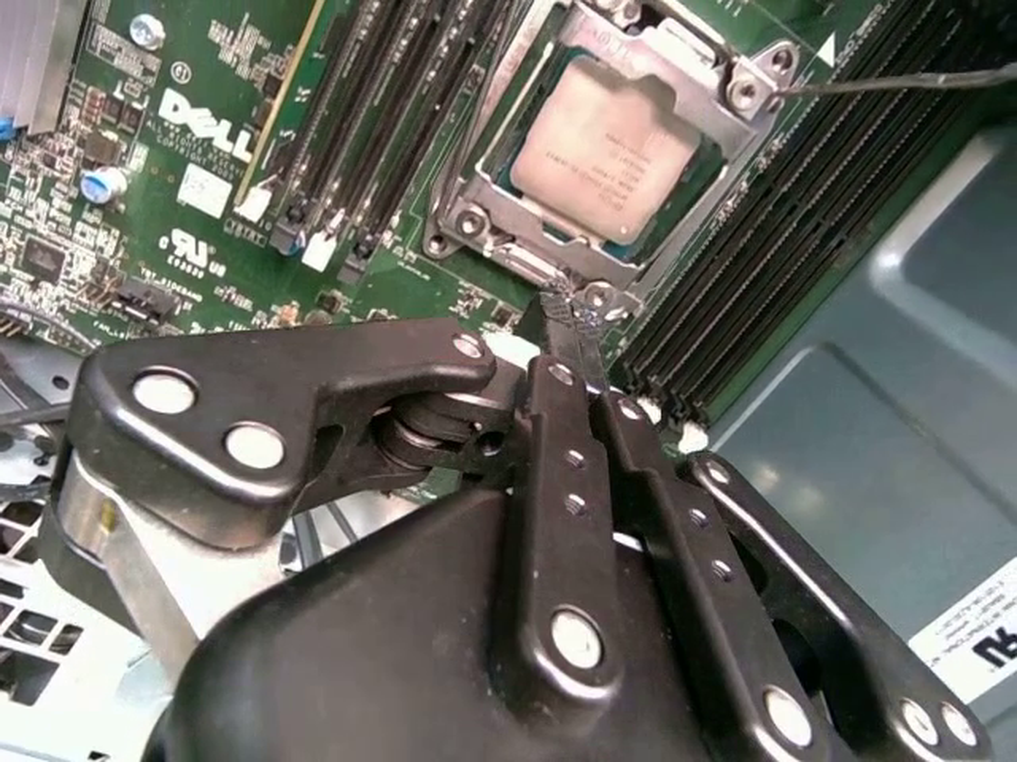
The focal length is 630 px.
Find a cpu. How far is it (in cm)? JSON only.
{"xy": [612, 146], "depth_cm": 17.4}
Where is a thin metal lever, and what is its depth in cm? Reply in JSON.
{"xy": [890, 83], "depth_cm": 13.5}
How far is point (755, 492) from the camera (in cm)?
11.9
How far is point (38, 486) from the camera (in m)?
0.222
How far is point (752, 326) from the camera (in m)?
0.209
